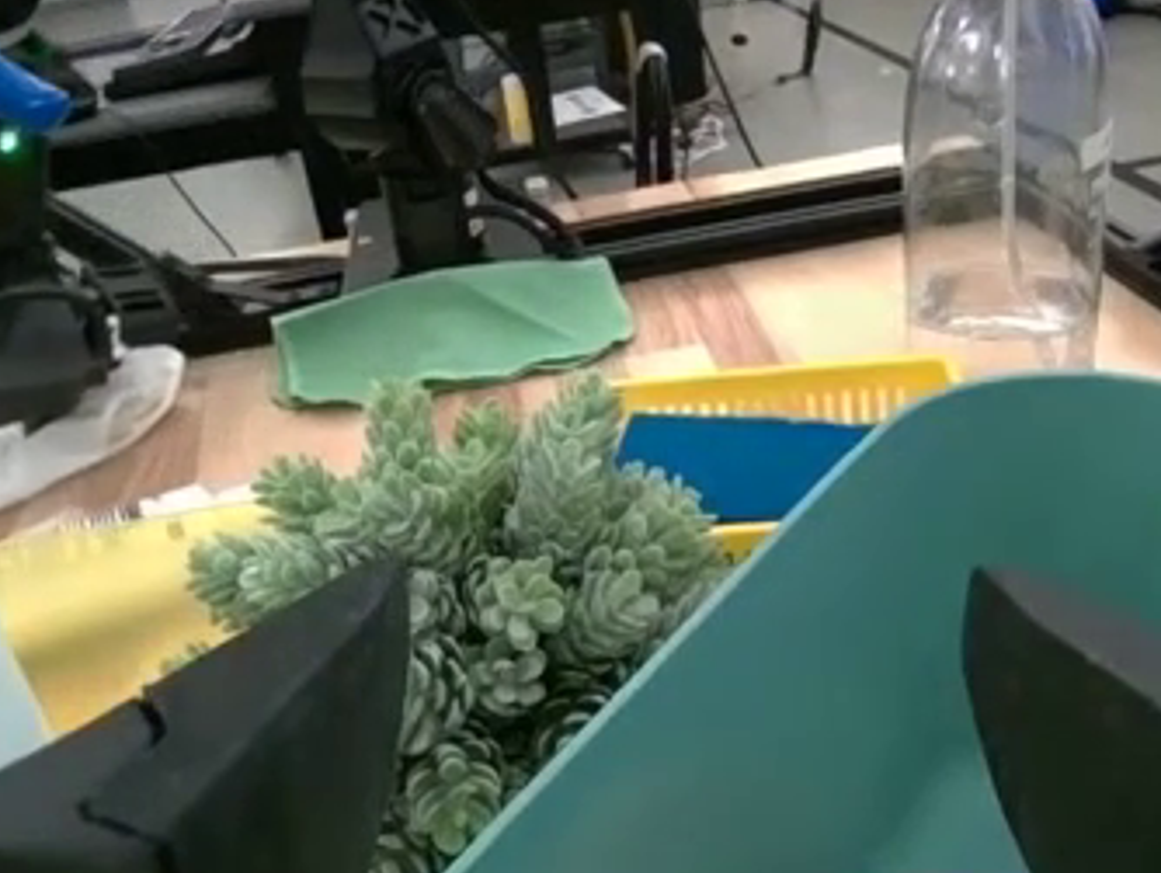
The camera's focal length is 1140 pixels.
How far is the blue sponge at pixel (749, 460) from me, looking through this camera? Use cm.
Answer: Estimated at 40.3 centimetres.
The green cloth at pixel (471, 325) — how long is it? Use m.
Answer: It's about 0.198 metres long.
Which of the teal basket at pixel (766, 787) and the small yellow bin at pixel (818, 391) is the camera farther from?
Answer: That's the small yellow bin.
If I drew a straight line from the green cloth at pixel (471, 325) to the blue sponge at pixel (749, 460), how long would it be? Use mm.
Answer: It comes to 280 millimetres.
